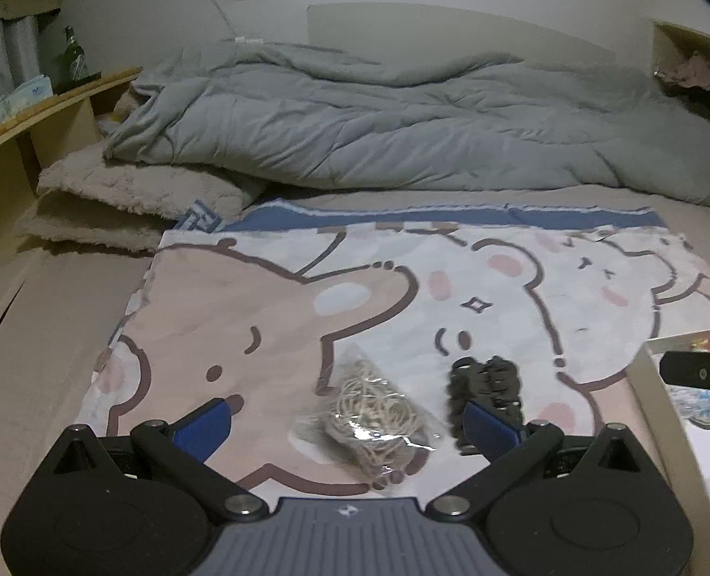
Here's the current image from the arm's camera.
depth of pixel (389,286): 41.4 centimetres.
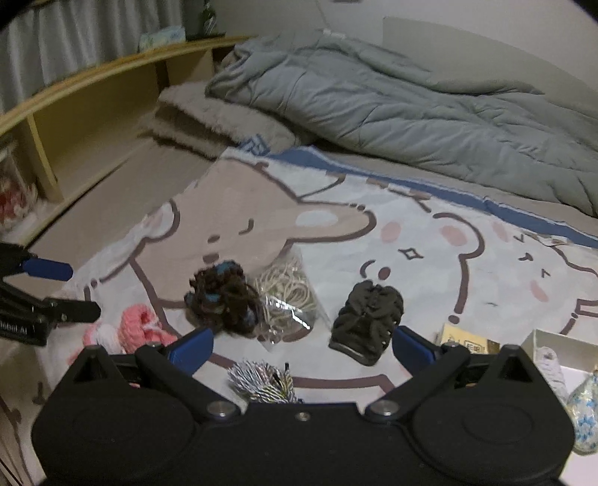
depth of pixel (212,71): 83.3 centimetres.
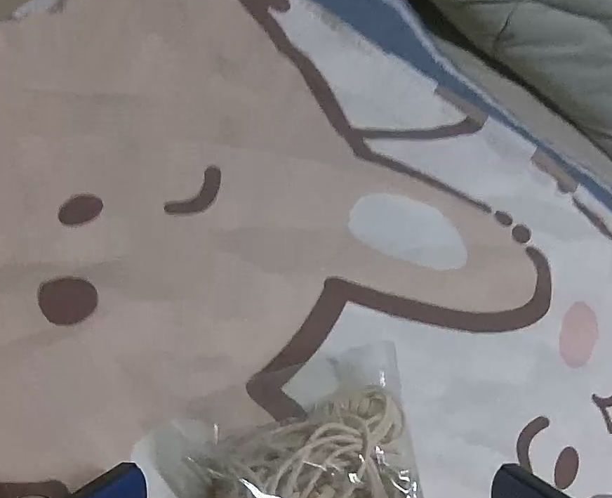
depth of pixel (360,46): 33.7 centimetres.
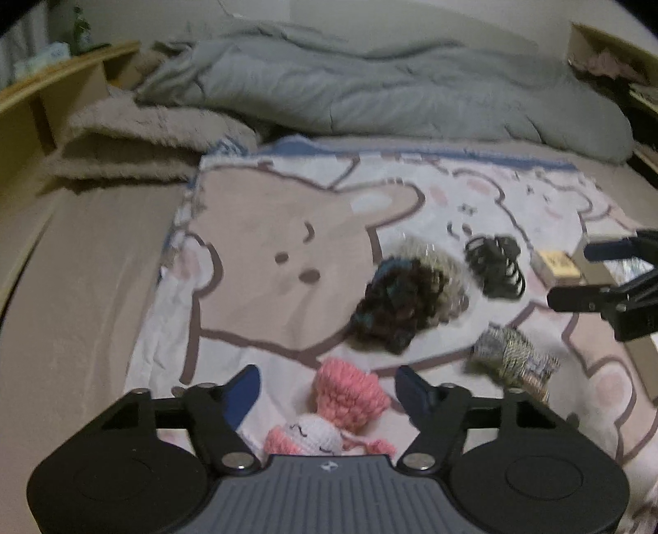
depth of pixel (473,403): 8.7 centimetres.
